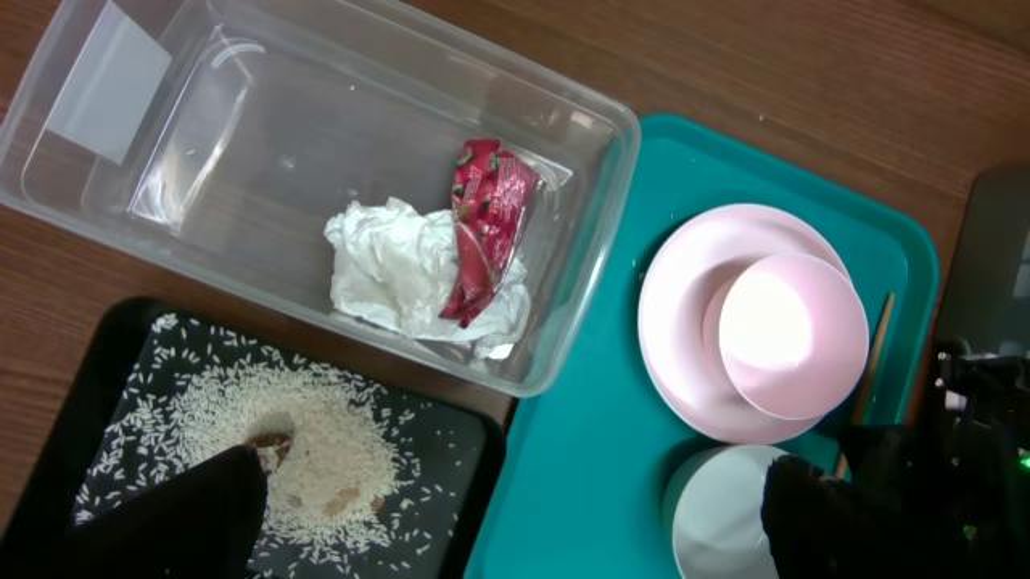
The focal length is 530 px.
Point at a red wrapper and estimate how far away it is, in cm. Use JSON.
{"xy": [485, 227], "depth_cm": 35.1}
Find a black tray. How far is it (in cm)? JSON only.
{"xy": [436, 531], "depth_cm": 37.8}
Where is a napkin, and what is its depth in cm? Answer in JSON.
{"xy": [388, 266], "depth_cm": 33.9}
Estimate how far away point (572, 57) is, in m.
0.421
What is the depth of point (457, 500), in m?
0.382
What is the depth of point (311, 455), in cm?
36.5
